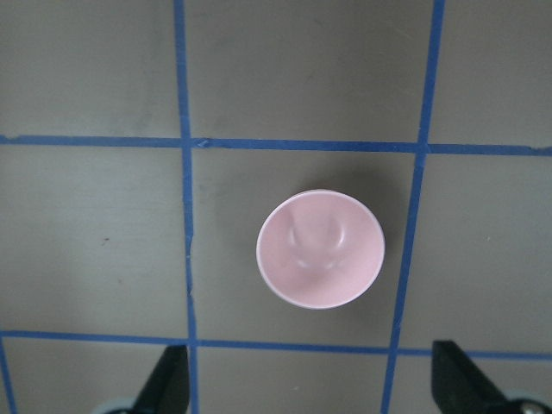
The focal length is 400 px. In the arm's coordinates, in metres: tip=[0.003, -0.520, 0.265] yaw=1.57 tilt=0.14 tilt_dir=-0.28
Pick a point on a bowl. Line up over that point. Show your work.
Bowl: pixel (321, 243)
Where the gripper would land: (300, 204)
Gap right in the picture ~ 0.022 m
Gap up in the picture ~ -0.045 m
Picture right, in the arm's axes = (cos(yaw), sin(yaw)) = (cos(1.57), sin(1.57)) = (0.001, 1.000)
Picture up, in the arm's axes = (-sin(yaw), cos(yaw)) = (-1.000, 0.001)
Move = gap right * picture right + gap up * picture up = 0.022 * (0.001, 1.000) + (-0.045) * (-1.000, 0.001) = (0.045, 0.022) m
Target = tip + move = (0.003, -0.520) + (0.045, 0.022) = (0.048, -0.498) m
Distance to move = sqrt(0.045**2 + 0.022**2) = 0.050 m
Lined up before moving (within 0.02 m)? 0.050 >= 0.02, so no
